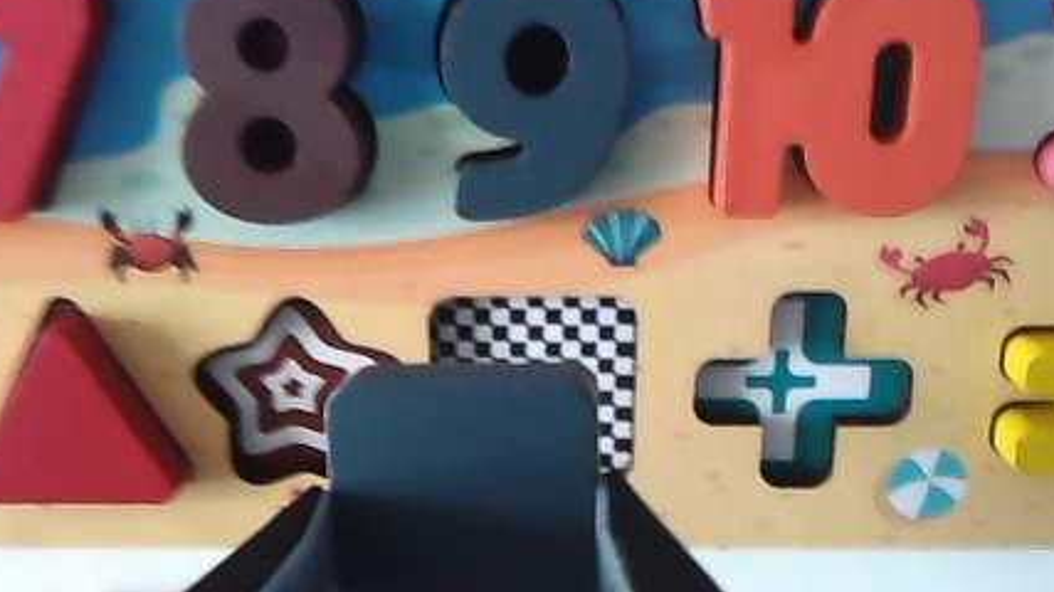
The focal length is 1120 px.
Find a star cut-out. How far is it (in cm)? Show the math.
Pixel: (272, 381)
Opposite edges: (232, 462), (327, 320)
Span in the image = sqrt((327 - 232)^2 + (462 - 320)^2) = 171 px
Physical span ≈ 3.2 cm
Depth = focal length * physical span / span in the image = 1120 * 3.2 / 171 = 21.0 cm
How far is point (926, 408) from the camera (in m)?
0.195
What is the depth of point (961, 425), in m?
0.196
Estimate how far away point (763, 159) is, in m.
0.174
